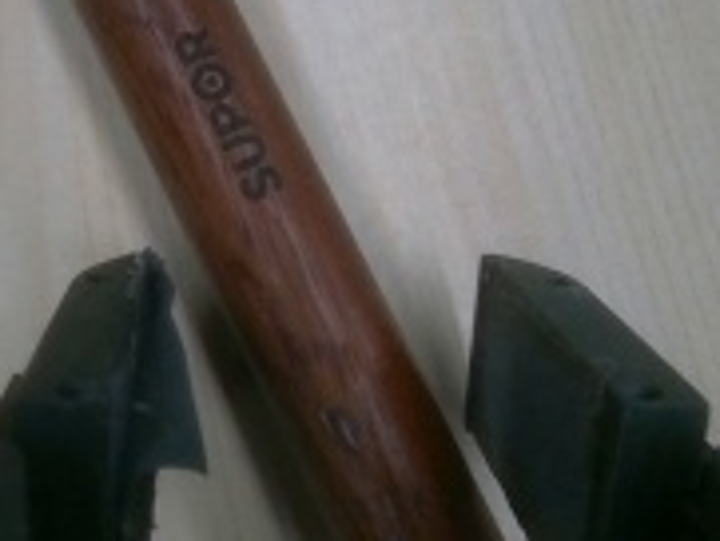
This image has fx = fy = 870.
The straight-line distance between the wooden handle located at [284, 272] and the spot at pixel [622, 379] is 40 mm.
The straight-line distance between the spot at pixel [121, 177] and the spot at pixel [296, 467] is 46 mm.
The straight-line distance between the spot at pixel [511, 312] and the spot at pixel [590, 256] is 41 mm.
The straight-line distance between the spot at pixel [411, 232] and the spot at pixel [344, 375] is 30 mm.
From the viewpoint of this photo, the spot at pixel [411, 232] is 121 mm away.
